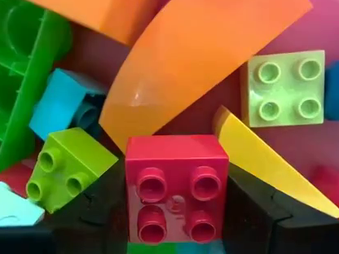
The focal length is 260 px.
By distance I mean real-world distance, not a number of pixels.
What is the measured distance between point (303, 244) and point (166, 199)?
0.150 feet

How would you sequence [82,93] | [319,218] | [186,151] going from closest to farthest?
[319,218], [186,151], [82,93]

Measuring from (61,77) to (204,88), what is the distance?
61 millimetres

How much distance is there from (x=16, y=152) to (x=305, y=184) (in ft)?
0.43

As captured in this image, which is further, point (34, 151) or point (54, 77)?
point (34, 151)

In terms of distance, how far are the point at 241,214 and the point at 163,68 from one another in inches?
2.43

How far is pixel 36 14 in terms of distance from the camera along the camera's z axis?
11.9 centimetres

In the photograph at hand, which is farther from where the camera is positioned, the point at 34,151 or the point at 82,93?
the point at 34,151

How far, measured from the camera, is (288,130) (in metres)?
0.14

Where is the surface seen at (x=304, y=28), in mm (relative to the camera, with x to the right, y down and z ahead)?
(65, -48, 133)

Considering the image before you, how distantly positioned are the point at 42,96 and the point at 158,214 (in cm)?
8.0

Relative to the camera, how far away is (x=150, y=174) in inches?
3.26

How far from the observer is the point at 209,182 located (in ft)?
0.29

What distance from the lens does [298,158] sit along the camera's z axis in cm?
14.4

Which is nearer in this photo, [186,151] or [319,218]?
[319,218]

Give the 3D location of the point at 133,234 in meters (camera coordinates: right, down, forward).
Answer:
(-0.012, 0.037, 0.091)

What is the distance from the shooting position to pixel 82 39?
5.43 inches

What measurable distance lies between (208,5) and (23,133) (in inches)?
3.97

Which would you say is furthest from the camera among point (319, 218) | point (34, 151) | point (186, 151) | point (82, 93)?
point (34, 151)

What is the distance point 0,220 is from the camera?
0.09 meters

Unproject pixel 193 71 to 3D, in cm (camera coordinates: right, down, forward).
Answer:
(0.9, -2.2, 10.7)

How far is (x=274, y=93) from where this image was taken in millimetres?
117

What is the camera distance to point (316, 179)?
0.14 meters
